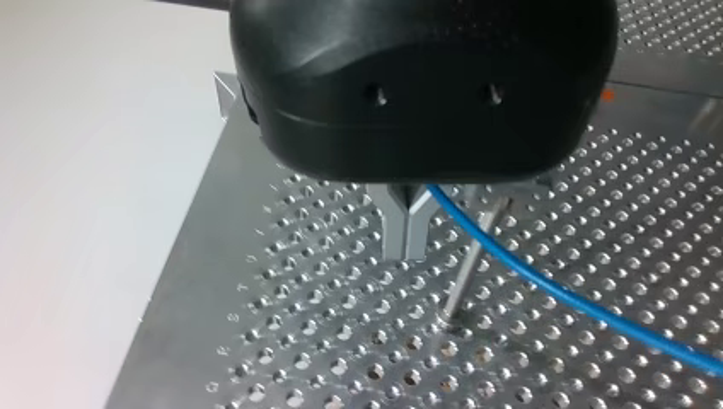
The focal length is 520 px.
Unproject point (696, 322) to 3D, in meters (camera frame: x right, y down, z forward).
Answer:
(0.201, 0.063, 0.317)

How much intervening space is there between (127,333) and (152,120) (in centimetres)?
19.3

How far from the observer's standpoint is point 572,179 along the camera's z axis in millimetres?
388

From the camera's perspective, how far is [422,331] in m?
0.30

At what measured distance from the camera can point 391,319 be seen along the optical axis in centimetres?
30.2

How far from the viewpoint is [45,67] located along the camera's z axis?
0.46 m

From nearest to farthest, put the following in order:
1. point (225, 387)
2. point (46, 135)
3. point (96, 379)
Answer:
point (225, 387)
point (96, 379)
point (46, 135)

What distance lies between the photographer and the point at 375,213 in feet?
1.15

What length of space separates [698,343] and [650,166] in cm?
14.7

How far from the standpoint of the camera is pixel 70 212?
1.193 feet

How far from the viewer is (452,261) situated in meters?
0.33

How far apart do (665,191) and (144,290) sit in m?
0.37

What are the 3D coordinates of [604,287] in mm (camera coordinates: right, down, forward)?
(151, 43, 332)

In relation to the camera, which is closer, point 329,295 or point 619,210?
point 329,295

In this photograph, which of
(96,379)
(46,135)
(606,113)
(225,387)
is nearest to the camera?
(225,387)

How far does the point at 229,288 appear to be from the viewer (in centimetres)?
30.5

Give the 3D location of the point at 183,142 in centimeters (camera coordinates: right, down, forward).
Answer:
(-14.7, -6.2, 41.4)

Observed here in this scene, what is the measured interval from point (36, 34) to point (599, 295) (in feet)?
1.76

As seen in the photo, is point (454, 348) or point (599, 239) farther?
point (599, 239)

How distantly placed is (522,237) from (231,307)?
194 millimetres

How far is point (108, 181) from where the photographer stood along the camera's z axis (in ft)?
1.25

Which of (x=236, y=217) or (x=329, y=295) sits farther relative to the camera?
(x=236, y=217)

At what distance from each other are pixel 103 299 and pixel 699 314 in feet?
1.22
